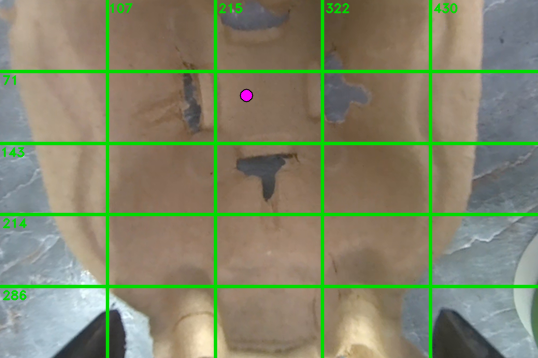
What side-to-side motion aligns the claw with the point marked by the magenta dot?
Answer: left: 9 mm
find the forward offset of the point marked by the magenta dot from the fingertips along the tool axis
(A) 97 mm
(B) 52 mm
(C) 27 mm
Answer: (B) 52 mm
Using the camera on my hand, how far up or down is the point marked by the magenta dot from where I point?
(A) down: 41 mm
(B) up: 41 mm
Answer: (B) up: 41 mm
